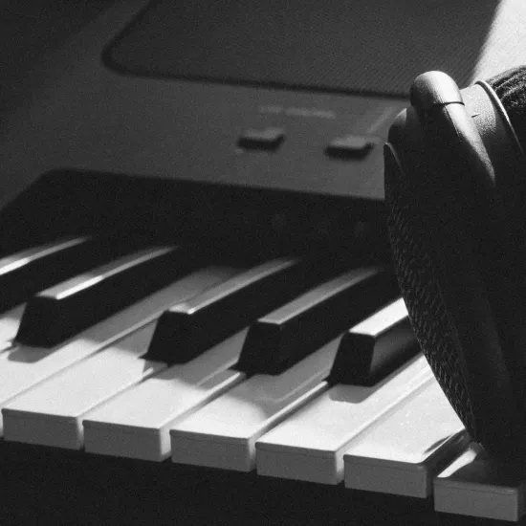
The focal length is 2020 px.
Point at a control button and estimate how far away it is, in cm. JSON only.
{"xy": [349, 146], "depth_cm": 69.9}
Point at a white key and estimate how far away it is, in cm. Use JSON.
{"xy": [334, 426], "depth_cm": 55.3}
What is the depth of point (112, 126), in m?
0.744
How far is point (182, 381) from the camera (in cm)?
59.8
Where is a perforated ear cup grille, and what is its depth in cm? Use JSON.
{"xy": [425, 293], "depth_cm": 49.7}
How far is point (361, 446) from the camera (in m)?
0.531
